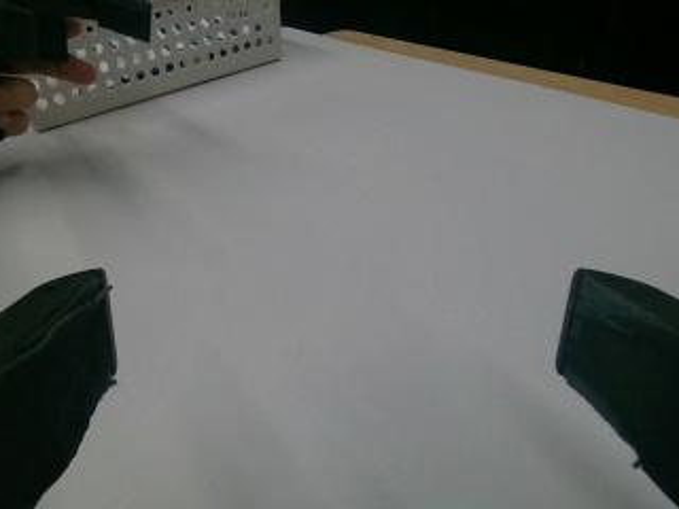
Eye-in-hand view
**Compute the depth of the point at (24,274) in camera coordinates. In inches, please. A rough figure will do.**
The depth is 8 in.

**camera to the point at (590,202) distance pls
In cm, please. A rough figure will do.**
25 cm or so.

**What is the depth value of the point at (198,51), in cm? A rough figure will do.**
It's 43 cm away.

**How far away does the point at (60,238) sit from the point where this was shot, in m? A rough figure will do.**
I'd estimate 0.24 m.

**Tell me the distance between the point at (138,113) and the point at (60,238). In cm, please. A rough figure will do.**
It comes to 19 cm.

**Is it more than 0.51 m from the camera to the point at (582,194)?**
nope

